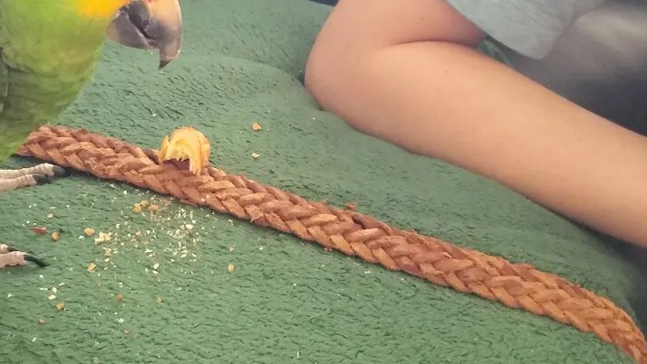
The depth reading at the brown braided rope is 0.493 metres.
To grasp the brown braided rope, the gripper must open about 0.020 metres.
